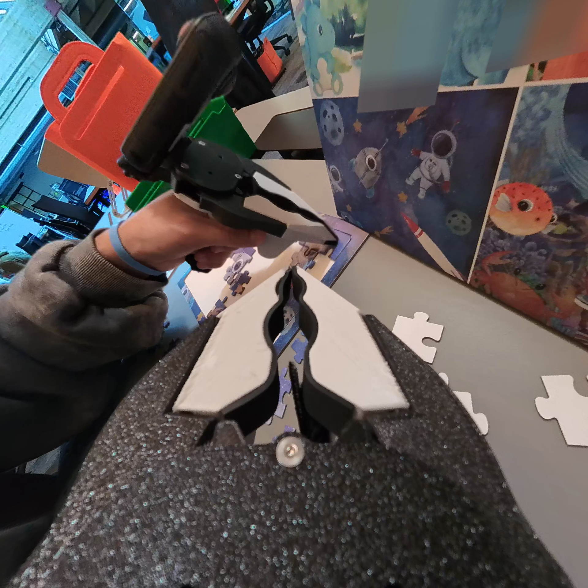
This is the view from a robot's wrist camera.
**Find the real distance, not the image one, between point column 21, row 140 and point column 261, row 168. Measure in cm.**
762.6

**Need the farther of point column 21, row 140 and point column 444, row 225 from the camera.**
point column 21, row 140

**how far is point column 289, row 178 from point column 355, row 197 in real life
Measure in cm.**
19.5

